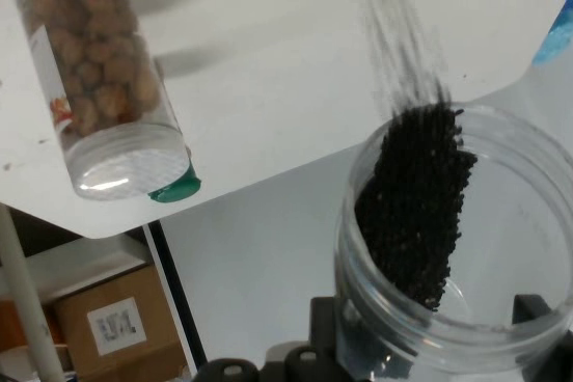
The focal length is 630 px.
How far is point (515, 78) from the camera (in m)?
0.814
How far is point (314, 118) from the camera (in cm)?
69.3
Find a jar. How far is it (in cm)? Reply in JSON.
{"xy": [118, 134], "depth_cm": 33.4}
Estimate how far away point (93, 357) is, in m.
1.346
